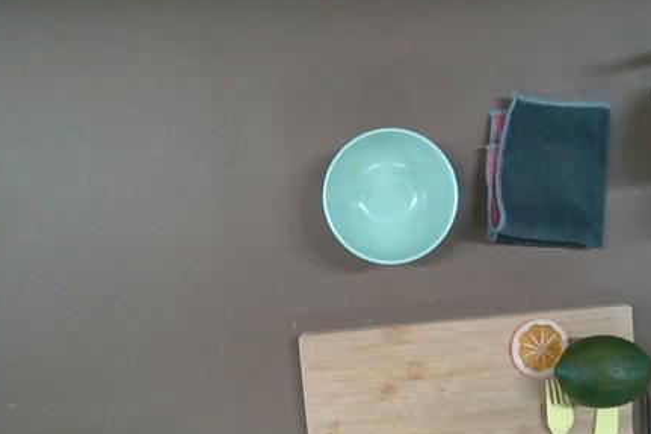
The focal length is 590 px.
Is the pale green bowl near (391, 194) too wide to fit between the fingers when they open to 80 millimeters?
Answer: yes
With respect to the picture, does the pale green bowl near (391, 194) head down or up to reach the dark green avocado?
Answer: down
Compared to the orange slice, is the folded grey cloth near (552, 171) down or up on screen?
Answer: up
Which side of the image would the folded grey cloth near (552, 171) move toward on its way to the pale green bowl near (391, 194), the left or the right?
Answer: left
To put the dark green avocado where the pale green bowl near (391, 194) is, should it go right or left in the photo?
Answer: left
